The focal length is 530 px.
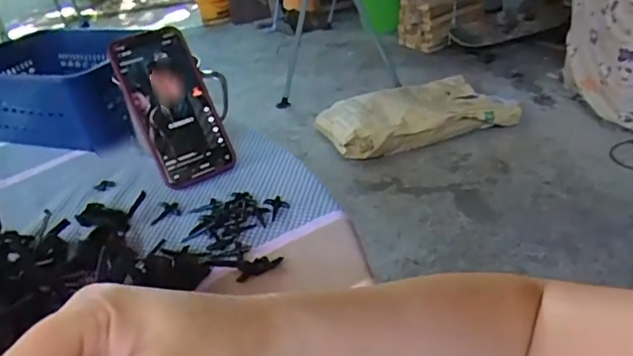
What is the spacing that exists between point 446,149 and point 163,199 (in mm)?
1827

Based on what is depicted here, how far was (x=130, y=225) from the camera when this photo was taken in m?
0.486

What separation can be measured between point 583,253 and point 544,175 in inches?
21.48

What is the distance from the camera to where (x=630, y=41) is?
2.032 meters

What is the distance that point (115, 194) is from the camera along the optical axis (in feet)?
1.738

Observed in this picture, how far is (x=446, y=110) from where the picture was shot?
2264 millimetres

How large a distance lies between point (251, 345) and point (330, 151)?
2.088m

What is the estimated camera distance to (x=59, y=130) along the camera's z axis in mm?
638

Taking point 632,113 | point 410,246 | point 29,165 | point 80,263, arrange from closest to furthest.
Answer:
point 80,263, point 29,165, point 410,246, point 632,113

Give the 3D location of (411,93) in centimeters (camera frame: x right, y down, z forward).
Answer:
(42.8, -38.3, 240.6)

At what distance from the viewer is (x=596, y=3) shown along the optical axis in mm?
2282

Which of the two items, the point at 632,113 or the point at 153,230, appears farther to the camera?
the point at 632,113

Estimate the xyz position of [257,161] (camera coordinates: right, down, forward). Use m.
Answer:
(-0.061, -0.018, 0.552)

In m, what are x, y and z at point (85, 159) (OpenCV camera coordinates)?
(-0.255, -0.021, 0.587)

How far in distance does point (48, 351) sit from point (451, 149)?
2.117 meters

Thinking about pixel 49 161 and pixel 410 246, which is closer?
pixel 49 161

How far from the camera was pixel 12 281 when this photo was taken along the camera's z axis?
1.128 ft

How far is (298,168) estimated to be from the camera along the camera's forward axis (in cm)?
54.1

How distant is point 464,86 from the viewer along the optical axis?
243.5 centimetres

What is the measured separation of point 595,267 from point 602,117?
908 millimetres

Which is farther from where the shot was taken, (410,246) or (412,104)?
(412,104)

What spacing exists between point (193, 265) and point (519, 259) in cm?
135.7

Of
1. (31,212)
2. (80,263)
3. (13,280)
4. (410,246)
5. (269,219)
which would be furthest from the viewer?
(410,246)
